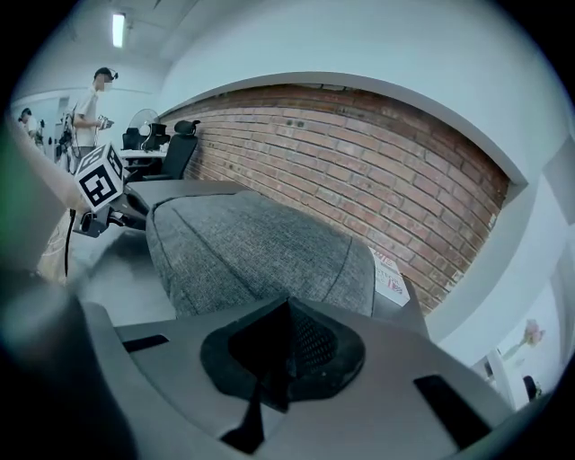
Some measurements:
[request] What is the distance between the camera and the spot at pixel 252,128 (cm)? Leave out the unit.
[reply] 72.6
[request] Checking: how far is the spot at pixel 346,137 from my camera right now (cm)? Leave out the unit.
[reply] 49.6
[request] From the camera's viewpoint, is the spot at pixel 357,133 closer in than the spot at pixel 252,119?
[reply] Yes
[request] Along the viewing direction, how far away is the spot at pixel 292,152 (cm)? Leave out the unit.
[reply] 63.8
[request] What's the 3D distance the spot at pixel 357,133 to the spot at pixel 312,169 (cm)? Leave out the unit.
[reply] 25.9
